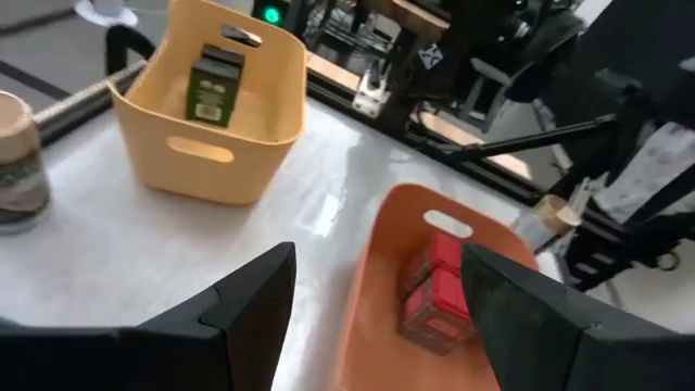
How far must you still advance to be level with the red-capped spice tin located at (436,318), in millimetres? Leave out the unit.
200
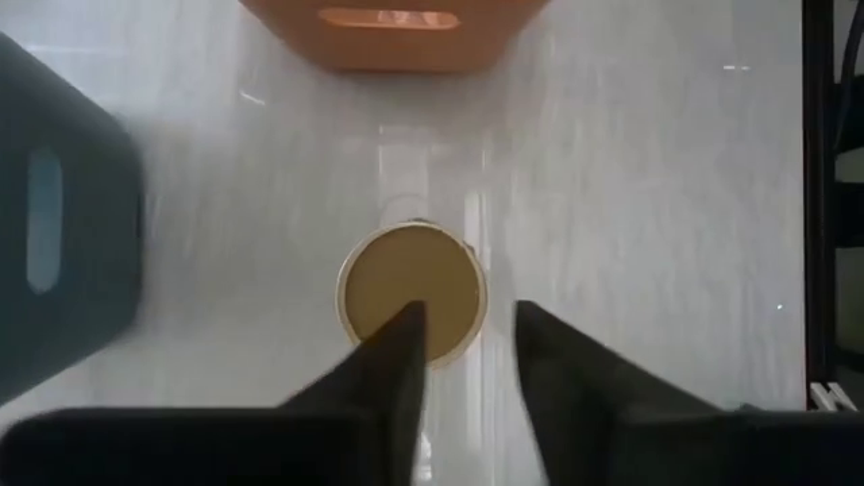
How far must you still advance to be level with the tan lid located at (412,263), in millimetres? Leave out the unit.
57
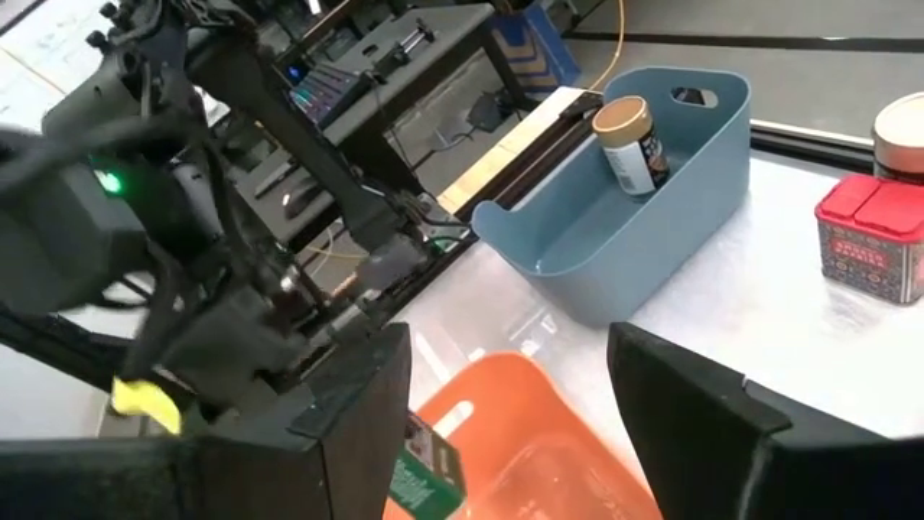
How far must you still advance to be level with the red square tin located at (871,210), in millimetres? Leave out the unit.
223
